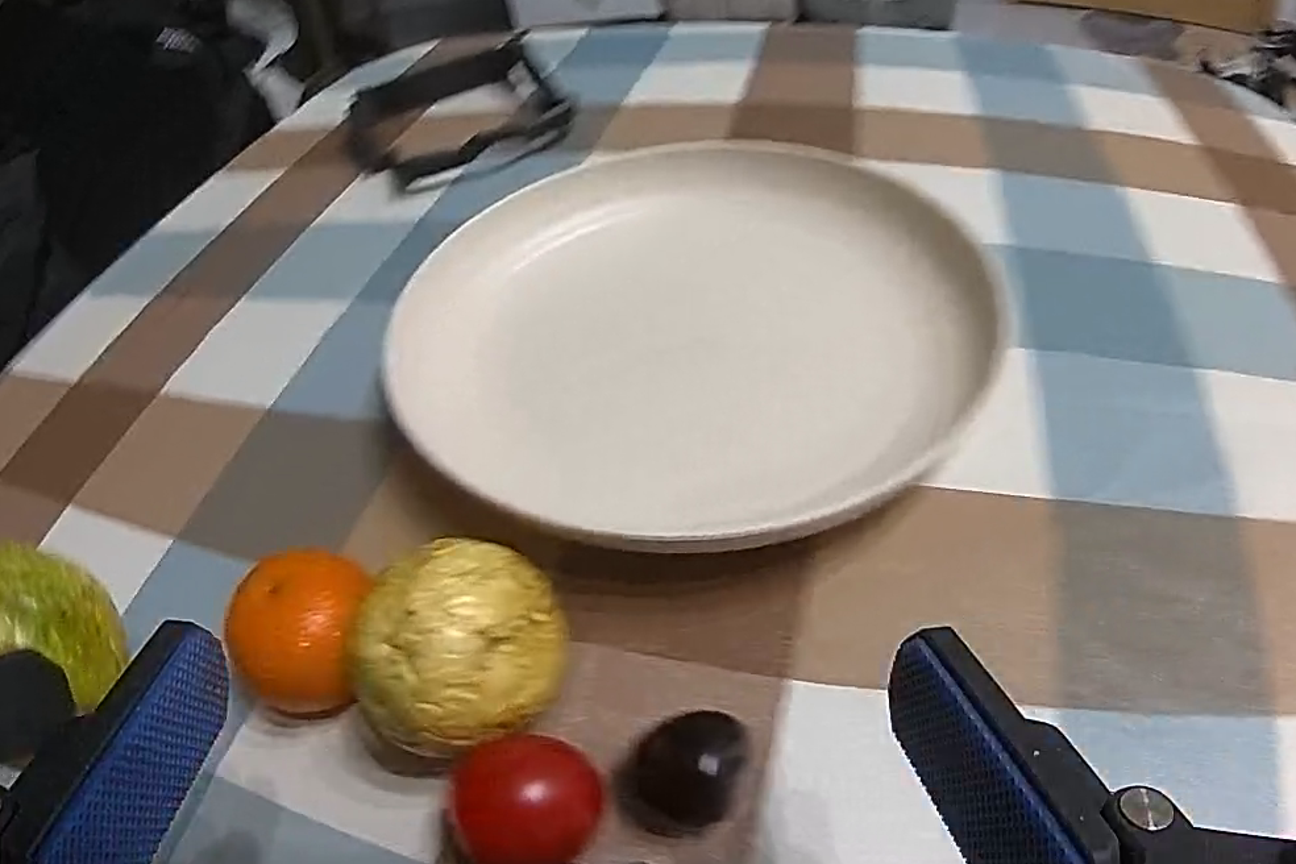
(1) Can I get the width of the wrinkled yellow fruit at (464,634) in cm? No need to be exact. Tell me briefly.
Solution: I'd estimate 5cm.
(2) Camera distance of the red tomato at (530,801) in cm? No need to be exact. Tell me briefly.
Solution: Maybe 14cm.
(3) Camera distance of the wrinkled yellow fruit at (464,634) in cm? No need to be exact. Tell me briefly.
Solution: I'd estimate 15cm.
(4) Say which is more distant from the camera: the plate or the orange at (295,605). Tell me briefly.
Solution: The plate lies farther out.
